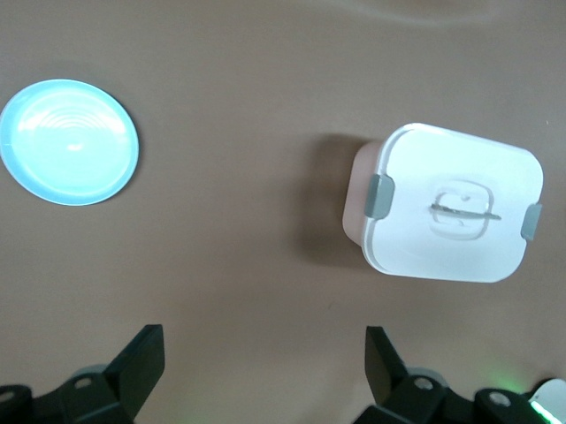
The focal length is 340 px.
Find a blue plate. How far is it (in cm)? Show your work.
Position in the image: (69, 146)
Endpoints: (69, 80), (69, 204)
Apparent span = 204 - 80 = 124 px
True span ≈ 18.2 cm
Depth = focal length * true span / apparent span = 340 * 18.2 / 124 = 49.9 cm
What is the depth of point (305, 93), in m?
0.603
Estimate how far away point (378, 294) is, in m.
0.723
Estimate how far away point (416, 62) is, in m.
0.648
